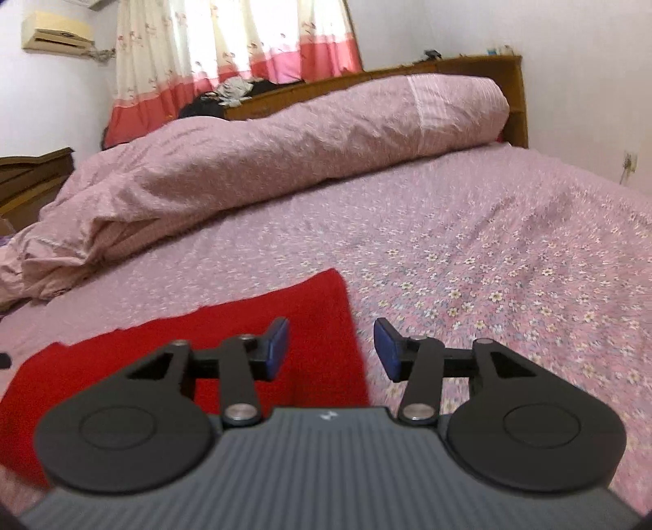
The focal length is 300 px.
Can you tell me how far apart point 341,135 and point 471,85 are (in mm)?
382

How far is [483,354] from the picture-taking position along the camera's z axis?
0.260ft

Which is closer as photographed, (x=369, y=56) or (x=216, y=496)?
(x=216, y=496)

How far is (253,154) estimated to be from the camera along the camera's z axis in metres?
0.55

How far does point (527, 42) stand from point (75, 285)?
91.98 inches

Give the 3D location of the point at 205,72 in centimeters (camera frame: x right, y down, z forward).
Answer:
(-111.1, -159.9, 218.7)

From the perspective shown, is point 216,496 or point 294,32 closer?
point 216,496

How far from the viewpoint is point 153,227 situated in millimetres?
551

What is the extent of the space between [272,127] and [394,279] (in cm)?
44.3

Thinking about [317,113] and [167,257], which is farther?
[317,113]

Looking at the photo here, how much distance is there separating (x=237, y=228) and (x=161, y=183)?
7.77 inches

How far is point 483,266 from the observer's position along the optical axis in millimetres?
272

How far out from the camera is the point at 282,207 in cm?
56.6

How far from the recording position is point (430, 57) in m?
2.04

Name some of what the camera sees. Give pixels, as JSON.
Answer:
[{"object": "cream wall-mounted air conditioner", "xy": [56, 30]}]

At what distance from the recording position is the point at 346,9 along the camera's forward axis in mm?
2027

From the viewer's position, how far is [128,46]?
5.792 feet

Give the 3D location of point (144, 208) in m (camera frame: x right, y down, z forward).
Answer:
(-0.378, -0.087, 0.526)
